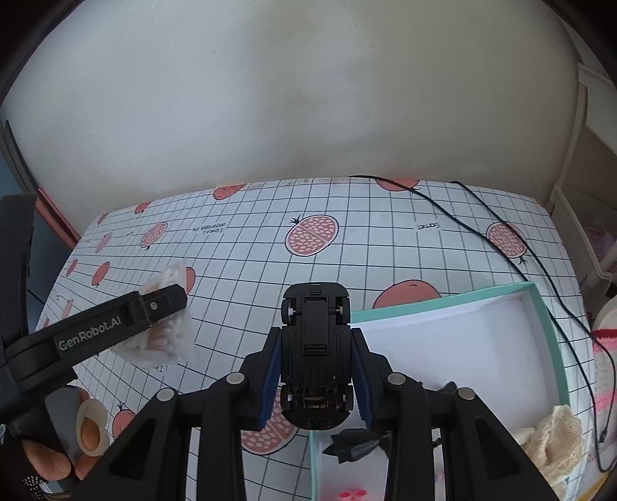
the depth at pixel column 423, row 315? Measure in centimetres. I'd say 19.2 centimetres.
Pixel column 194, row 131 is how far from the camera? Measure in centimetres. I'd estimate 38.5 centimetres.
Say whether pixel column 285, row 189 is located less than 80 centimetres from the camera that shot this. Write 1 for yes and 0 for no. 1
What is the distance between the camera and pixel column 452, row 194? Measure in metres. Maybe 0.285 metres.
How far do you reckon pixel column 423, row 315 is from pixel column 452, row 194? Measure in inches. Looks like 8.0 inches.
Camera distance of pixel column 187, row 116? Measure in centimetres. 35.6 centimetres.
